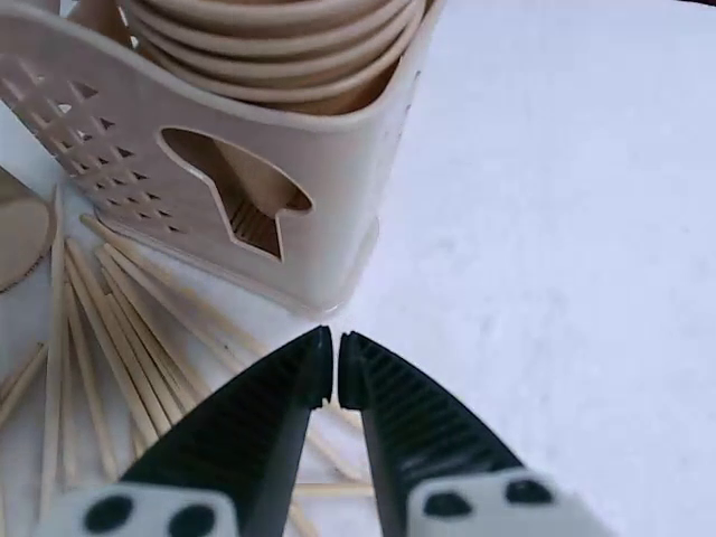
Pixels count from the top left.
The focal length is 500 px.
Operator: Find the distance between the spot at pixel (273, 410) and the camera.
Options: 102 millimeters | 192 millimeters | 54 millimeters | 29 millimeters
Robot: 102 millimeters
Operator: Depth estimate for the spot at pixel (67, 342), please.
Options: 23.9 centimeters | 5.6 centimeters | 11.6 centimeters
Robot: 23.9 centimeters
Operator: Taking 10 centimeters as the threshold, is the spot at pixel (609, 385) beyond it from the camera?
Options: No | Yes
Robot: Yes
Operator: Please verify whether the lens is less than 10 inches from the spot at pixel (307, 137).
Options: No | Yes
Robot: Yes
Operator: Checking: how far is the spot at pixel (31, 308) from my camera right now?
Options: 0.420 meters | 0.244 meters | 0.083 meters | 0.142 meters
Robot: 0.244 meters
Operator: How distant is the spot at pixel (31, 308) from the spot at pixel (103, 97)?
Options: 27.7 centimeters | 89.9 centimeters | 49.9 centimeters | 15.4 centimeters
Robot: 15.4 centimeters
